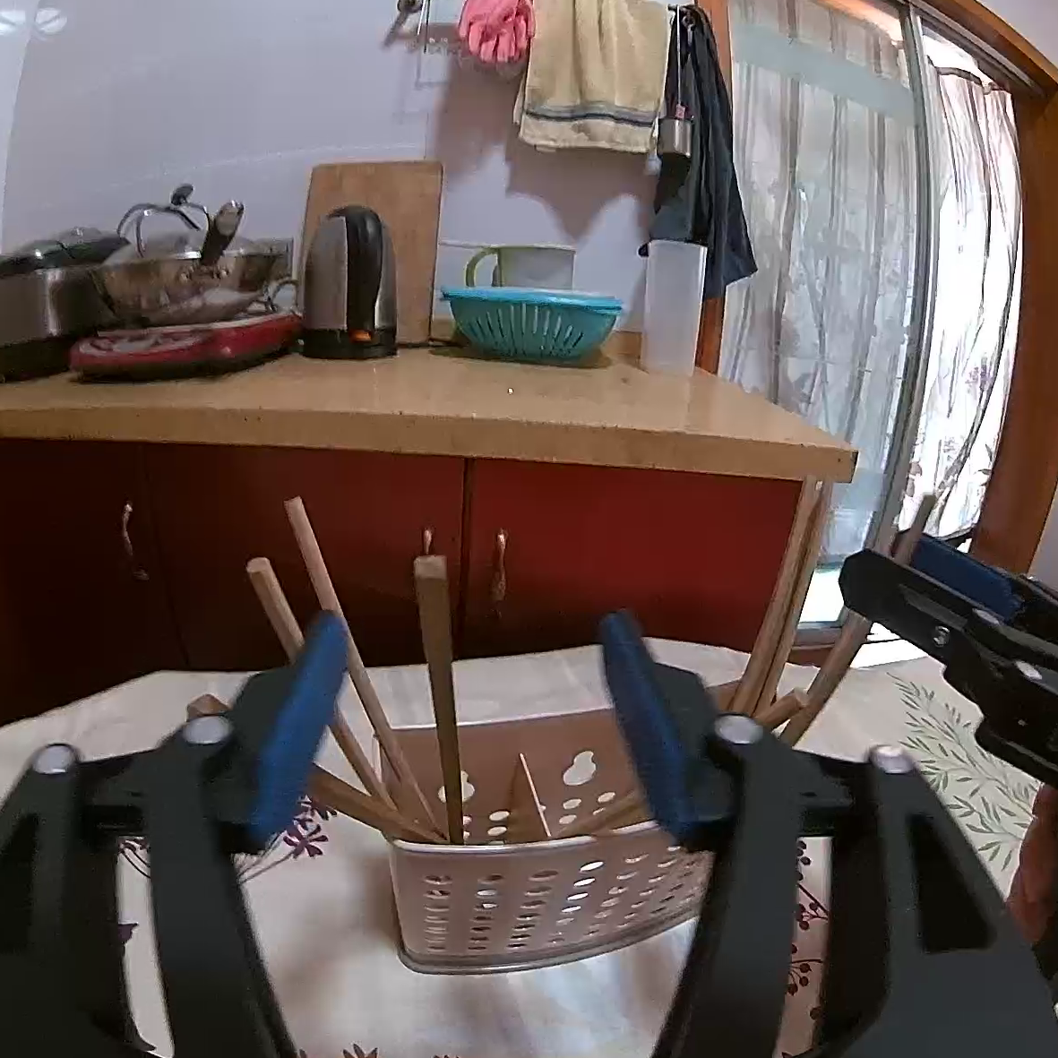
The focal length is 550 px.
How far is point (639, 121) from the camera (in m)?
0.804
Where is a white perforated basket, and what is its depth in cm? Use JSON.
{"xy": [549, 903], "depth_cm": 17.7}
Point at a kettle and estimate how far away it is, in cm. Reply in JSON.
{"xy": [352, 285], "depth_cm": 73.0}
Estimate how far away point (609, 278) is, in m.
0.981
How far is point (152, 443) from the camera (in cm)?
52.8
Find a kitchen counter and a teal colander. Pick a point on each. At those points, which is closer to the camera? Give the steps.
Kitchen counter: pixel (388, 419), depth ≈ 49.5 cm
Teal colander: pixel (531, 321), depth ≈ 75.9 cm
Depths: 49.5 < 75.9
Closer to the camera: kitchen counter
